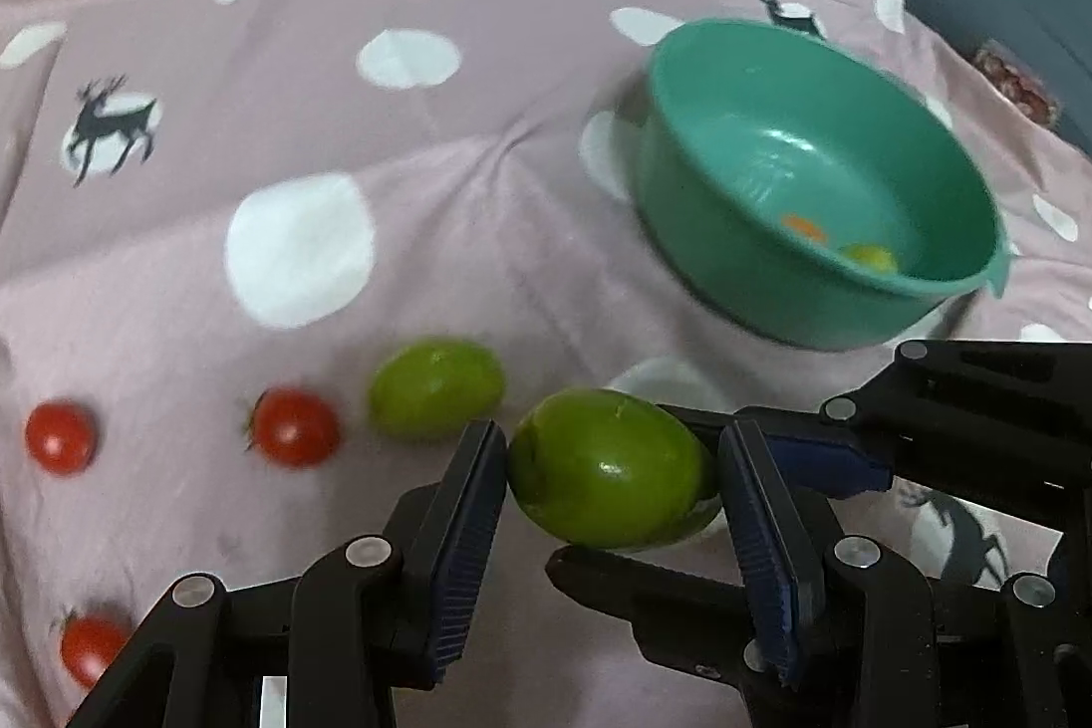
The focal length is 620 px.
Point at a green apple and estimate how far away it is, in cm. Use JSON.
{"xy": [608, 470], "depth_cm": 10.7}
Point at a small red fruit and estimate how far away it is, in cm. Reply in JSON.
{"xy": [292, 425], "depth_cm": 18.0}
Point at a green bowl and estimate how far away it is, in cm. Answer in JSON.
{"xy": [762, 124], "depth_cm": 37.8}
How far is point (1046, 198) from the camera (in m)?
0.56
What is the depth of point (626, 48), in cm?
43.0
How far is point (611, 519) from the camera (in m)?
0.11
